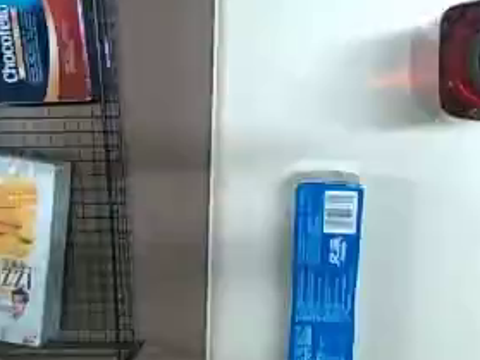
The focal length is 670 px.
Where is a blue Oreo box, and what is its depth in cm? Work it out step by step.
Position in the image: (324, 279)
Edge pixels: (289, 282), (356, 286)
Size in the image = √((356 − 289)² + (286 − 282)²) = 67 px
True size ≈ 5.4 cm
Distance = focal length × true size / size in the image = 670 × 5.4 / 67 = 54.0 cm
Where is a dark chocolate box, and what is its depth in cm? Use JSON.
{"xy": [7, 0], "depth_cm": 50.6}
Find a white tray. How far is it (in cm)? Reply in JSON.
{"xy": [424, 247], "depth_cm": 59.2}
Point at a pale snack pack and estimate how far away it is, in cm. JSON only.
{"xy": [0, 247], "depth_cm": 55.0}
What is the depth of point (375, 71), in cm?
57.0
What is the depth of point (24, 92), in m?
0.52
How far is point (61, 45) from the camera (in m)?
0.51
